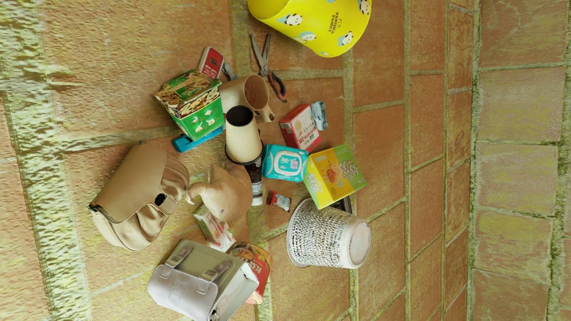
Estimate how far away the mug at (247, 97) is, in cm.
97.7
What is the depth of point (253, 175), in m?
1.033
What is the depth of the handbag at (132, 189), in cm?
79.7
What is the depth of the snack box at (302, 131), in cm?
121.0
